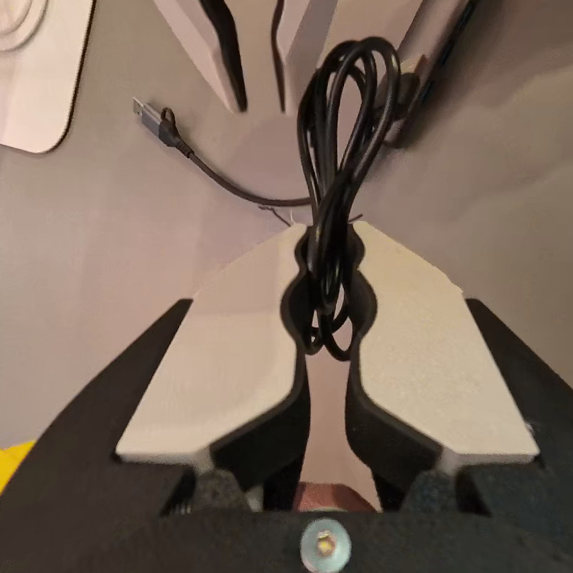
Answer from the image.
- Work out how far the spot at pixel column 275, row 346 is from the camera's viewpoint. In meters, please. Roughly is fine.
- Approximately 0.08 meters.
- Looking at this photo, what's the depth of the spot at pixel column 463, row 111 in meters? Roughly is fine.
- The depth is 0.21 meters.
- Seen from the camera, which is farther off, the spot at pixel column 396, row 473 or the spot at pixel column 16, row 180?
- The spot at pixel column 16, row 180 is farther.
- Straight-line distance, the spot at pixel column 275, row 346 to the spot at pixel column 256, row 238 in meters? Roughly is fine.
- It comes to 0.19 meters.
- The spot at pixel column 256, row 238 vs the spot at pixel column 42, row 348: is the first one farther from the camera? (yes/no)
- No
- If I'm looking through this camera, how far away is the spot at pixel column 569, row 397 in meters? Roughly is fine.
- It's 0.07 meters away.
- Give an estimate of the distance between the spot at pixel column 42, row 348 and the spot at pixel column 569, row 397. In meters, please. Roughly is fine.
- That's roughly 0.37 meters.
